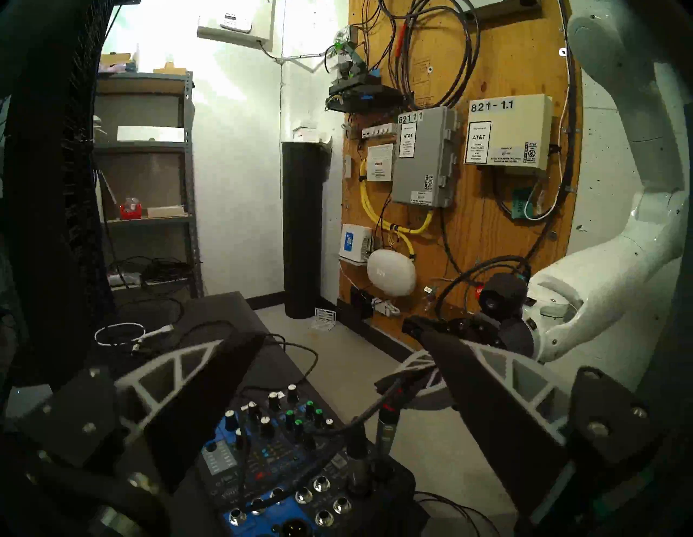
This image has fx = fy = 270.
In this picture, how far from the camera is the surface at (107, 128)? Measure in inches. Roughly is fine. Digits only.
46
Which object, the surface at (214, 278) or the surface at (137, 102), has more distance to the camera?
surface at (214, 278)
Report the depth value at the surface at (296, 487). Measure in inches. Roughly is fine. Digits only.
7
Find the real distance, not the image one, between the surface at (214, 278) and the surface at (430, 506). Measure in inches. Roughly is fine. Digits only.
69
